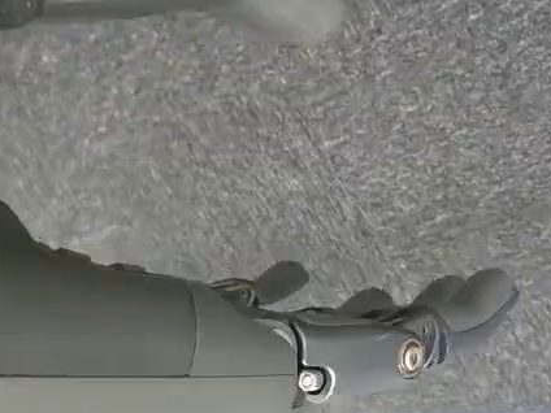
<question>How far from the camera would you say the spot at (395, 146) is?
(1) 11 inches (2) 6 inches</question>
<answer>(1)</answer>
<question>distance camera the spot at (430, 75)
(1) 10 inches (2) 6 inches (3) 3 inches</question>
<answer>(1)</answer>
<question>What's the camera's distance to the spot at (354, 146)?
(1) 24 inches (2) 17 inches (3) 34 inches (4) 12 inches</question>
<answer>(4)</answer>
<question>Camera-to-spot at (422, 111) range?
(1) 5 inches (2) 11 inches (3) 1 inch (4) 2 inches</question>
<answer>(2)</answer>
<question>i need the depth for the spot at (367, 73)
(1) 41 inches (2) 5 inches (3) 21 inches (4) 11 inches</question>
<answer>(4)</answer>
<question>the depth at the spot at (446, 200)?
(1) 24 inches (2) 35 inches (3) 11 inches (4) 17 inches</question>
<answer>(3)</answer>
<question>From where this photo was taken, how far away is the spot at (385, 38)?
(1) 6 inches (2) 10 inches</question>
<answer>(2)</answer>
